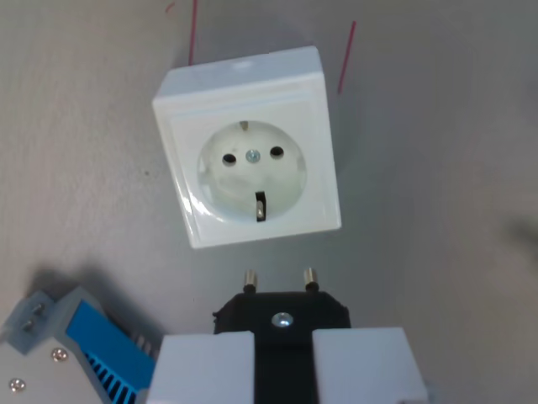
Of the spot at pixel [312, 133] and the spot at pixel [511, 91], the spot at pixel [312, 133] is higher.
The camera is 225 mm above the table.
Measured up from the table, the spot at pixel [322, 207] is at 51 mm.
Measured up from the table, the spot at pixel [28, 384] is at 42 mm.
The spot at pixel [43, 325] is 28 mm above the table.
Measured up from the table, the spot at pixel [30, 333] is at 32 mm.
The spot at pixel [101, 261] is 0 mm above the table.
